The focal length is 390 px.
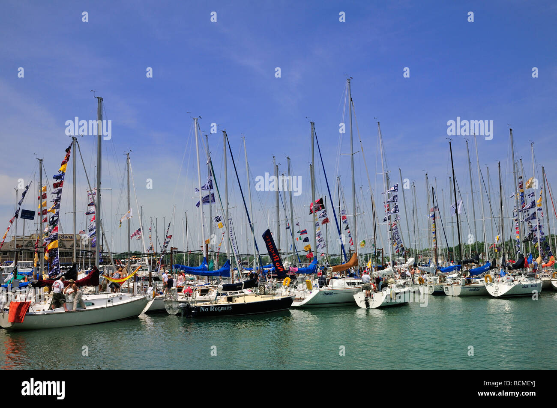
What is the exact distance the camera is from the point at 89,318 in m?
26.3

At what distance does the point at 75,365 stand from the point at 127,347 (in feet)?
11.2

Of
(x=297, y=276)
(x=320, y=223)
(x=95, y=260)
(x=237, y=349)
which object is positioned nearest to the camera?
(x=237, y=349)

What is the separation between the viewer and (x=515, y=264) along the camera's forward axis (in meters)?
45.5

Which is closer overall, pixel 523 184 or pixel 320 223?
pixel 320 223

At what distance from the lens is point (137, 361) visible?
59.5 ft

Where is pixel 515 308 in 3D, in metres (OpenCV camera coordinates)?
(19.82, 8.70, 32.84)

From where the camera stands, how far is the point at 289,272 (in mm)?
41062

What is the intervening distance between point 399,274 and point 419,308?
15529 millimetres

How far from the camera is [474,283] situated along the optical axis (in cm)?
4262

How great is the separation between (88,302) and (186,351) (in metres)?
11.0

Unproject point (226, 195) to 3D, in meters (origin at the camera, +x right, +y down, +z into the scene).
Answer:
(-5.70, -0.88, 42.66)

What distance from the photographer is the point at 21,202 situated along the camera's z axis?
38.1 meters

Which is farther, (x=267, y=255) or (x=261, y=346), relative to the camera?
(x=267, y=255)

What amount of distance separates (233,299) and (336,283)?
1023 centimetres

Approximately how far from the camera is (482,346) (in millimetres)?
20219

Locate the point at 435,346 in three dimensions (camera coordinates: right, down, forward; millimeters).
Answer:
(8109, 7390, 20297)

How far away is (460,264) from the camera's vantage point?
5131cm

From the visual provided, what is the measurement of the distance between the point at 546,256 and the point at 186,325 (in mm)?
50302

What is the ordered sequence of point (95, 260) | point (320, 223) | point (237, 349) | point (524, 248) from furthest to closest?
point (524, 248), point (320, 223), point (95, 260), point (237, 349)

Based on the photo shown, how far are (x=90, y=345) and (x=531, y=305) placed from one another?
34357 millimetres

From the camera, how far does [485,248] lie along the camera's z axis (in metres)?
54.3

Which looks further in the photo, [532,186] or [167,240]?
[167,240]
